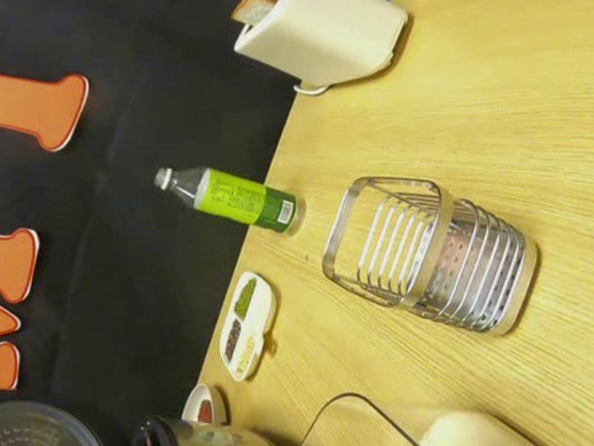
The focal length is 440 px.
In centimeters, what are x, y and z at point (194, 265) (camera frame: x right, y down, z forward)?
(-20.1, 9.3, 82.1)

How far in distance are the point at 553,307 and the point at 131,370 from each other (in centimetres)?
81.1

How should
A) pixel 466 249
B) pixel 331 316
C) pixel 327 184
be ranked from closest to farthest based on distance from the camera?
pixel 466 249, pixel 331 316, pixel 327 184

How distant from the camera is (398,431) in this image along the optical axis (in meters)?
0.299

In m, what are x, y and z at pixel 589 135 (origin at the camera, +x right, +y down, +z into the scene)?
(0.198, -0.080, 0.237)

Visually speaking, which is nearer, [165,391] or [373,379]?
[373,379]

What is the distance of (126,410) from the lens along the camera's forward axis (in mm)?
794

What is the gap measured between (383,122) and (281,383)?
0.395 m

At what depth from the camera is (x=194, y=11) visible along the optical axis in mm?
766

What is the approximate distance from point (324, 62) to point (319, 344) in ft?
1.305

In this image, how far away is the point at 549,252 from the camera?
0.246 m

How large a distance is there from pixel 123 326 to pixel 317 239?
47.3 centimetres

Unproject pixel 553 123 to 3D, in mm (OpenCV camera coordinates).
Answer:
(189, -94, 270)

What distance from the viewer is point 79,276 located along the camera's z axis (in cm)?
73.7

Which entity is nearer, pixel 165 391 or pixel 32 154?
pixel 32 154

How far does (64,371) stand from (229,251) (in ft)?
1.477

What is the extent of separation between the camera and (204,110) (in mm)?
799

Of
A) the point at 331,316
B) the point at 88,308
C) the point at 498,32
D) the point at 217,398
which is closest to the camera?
the point at 498,32

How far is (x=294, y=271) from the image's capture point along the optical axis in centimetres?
59.8

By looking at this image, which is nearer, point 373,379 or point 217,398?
point 373,379

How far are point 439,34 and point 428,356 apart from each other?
0.397 metres

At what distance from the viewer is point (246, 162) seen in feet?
2.758

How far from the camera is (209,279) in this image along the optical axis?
2.741ft
